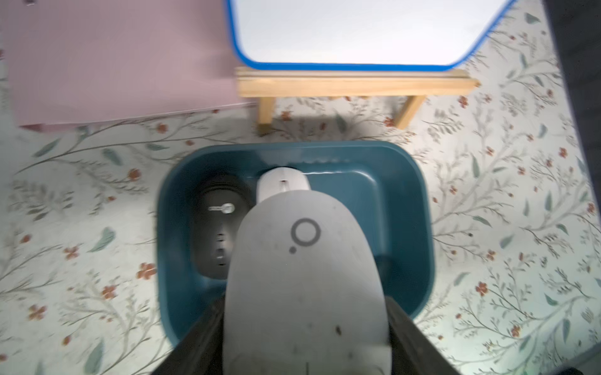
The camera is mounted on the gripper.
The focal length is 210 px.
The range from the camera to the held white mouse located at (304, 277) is seven centimetres.
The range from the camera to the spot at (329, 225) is eight centimetres.
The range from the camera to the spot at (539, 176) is thirty-two centimetres.
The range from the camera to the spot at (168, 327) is sixteen centimetres.
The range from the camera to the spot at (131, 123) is twenty-two centimetres.
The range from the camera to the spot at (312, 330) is seven centimetres.
